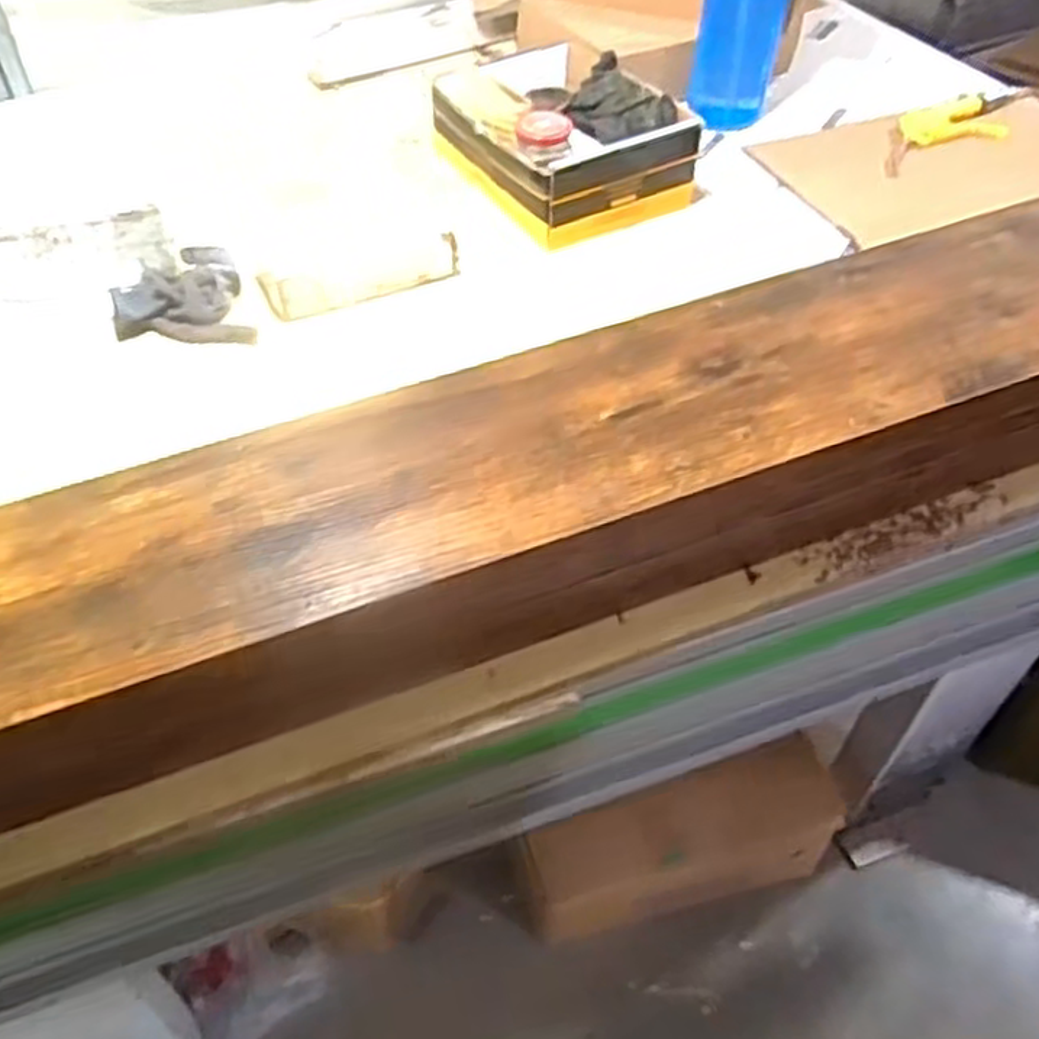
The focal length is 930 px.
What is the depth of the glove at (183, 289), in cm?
102.8
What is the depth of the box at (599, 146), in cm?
118.1
